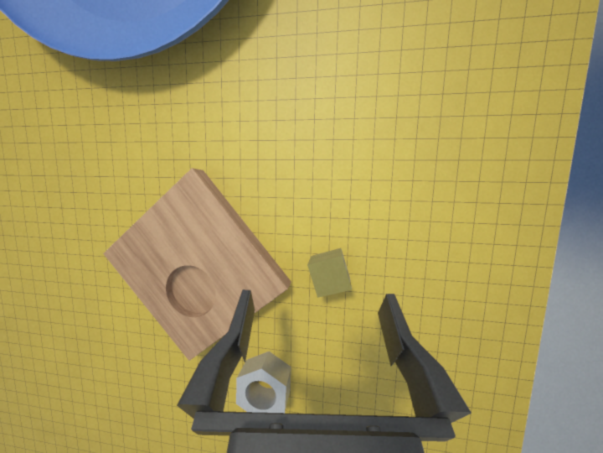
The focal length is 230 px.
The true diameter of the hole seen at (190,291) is 1.6 inches.
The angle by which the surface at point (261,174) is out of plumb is 90 deg.
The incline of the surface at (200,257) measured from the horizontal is 0 deg.
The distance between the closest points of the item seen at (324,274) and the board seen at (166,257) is 0.8 inches.
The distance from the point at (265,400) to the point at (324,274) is 4.7 inches.
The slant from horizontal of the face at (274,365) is 90 deg.
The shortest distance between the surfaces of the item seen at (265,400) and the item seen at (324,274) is 2.9 inches.
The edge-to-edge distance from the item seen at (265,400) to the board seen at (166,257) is 1.2 inches.
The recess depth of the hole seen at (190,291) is 0.3 inches.
